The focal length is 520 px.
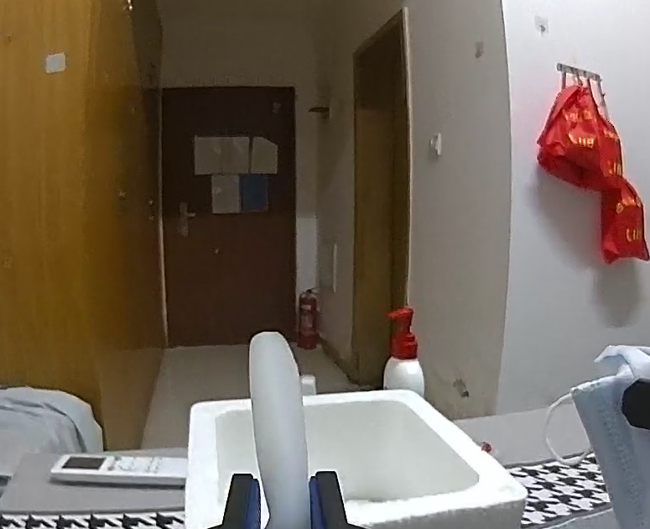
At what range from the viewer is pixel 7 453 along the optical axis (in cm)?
100.5

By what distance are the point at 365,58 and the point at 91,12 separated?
1.834m

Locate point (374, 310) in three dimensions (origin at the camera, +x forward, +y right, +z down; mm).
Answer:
(3088, 297, 271)

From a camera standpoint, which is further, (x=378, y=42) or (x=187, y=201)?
(x=187, y=201)

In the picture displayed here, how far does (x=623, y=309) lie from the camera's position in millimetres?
1711

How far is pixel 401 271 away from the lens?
2643mm

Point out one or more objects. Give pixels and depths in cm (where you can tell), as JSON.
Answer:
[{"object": "red-capped pump bottle", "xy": [404, 358], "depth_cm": 53.8}, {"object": "white remote", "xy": [119, 469], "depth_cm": 53.1}, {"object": "wardrobe", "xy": [27, 107], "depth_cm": 129.4}, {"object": "white foam box", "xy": [354, 476]}, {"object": "light blue face mask", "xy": [647, 468], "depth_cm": 17.2}]

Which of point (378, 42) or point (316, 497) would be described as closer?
point (316, 497)

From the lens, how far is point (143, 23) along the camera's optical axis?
8.492ft

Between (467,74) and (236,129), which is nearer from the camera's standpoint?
(467,74)

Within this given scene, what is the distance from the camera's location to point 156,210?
3.596m

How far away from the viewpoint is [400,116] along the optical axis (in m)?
2.480

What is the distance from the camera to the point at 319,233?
4.029 m

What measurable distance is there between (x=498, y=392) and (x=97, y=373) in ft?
4.219

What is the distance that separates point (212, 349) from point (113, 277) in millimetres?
2177

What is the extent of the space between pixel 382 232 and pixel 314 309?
46.70 inches

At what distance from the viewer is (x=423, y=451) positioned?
334 millimetres

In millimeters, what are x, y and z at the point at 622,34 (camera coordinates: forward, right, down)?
(1618, 1145, -932)
